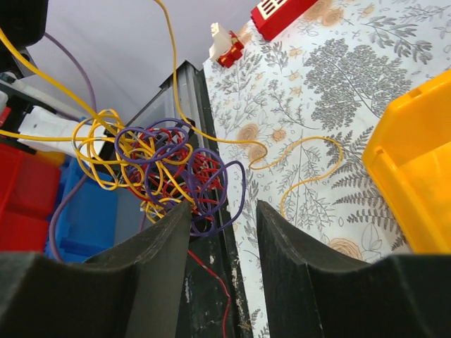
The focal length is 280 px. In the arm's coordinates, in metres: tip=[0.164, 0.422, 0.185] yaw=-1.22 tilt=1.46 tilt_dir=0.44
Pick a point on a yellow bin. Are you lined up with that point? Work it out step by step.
Yellow bin: at (406, 158)
Where the gripper would land if lowered vertically: (337, 265)
Gap right in the picture ~ 0.084 m
Gap up in the picture ~ 0.077 m
Picture right, in the arm's axes = (cos(yaw), sin(yaw)) = (cos(-1.22), sin(-1.22)) = (0.344, -0.939)
Picture up, in the arm's axes = (-sin(yaw), cos(yaw)) = (0.939, 0.344)
Move = gap right * picture right + gap up * picture up = 0.084 * (0.344, -0.939) + 0.077 * (0.939, 0.344) = (0.101, -0.052) m
New position = tip + move = (0.164, 0.422) + (0.101, -0.052) = (0.265, 0.370) m
Distance to move = sqrt(0.101**2 + (-0.052)**2) = 0.114 m
Lined up (within 0.02 m)? 0.114 >= 0.02, so no
